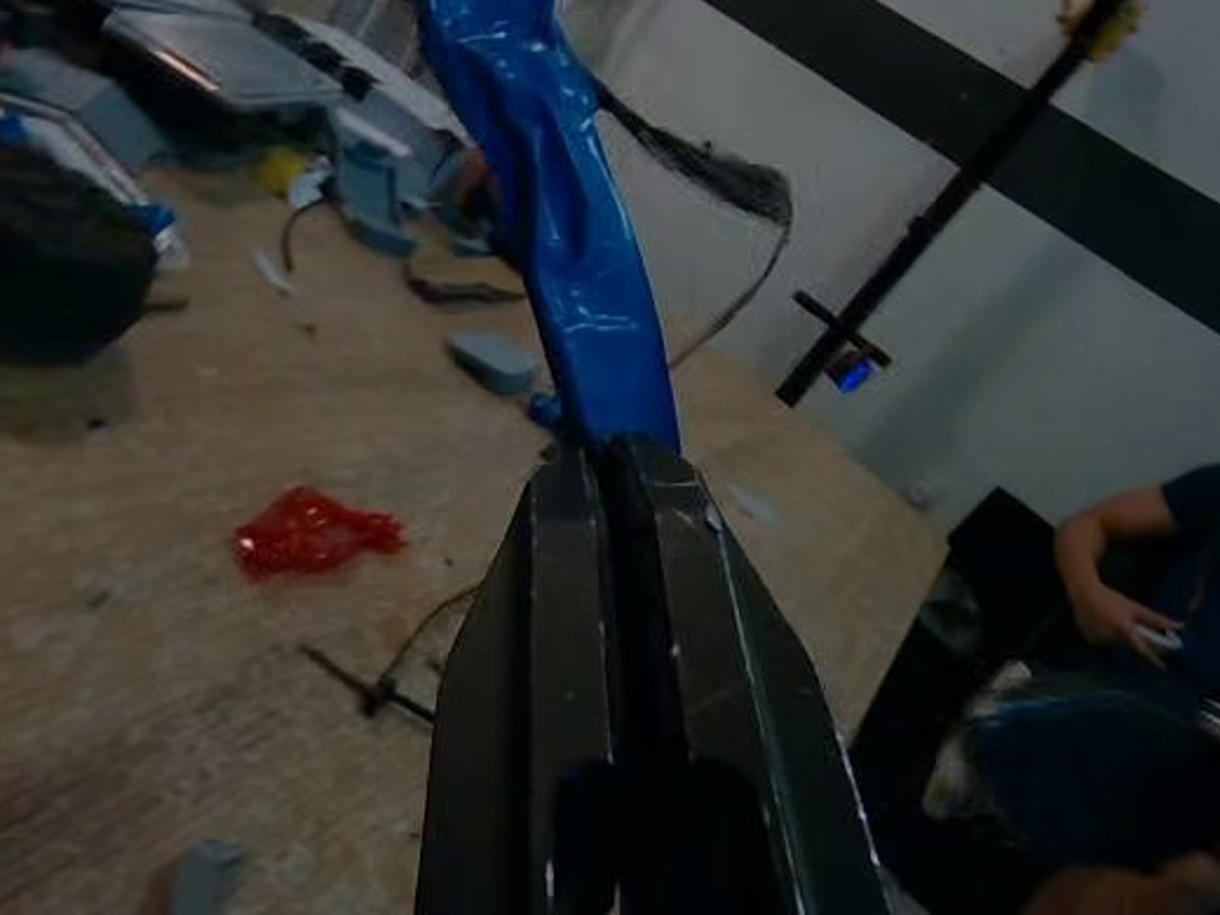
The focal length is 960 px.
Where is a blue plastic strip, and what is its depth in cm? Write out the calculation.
Pixel: (500, 57)
Edges: (472, 134), (593, 89)
Size in pixels = sqrt((593 - 472)**2 + (134 - 89)**2) = 129 px
Actual size ~ 1.8 cm
Distance from the camera = focal length * actual size / size in pixels = 960 * 1.8 / 129 = 13.4 cm
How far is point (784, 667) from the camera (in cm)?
7.5
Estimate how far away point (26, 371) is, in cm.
30.1
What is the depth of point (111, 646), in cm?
23.6
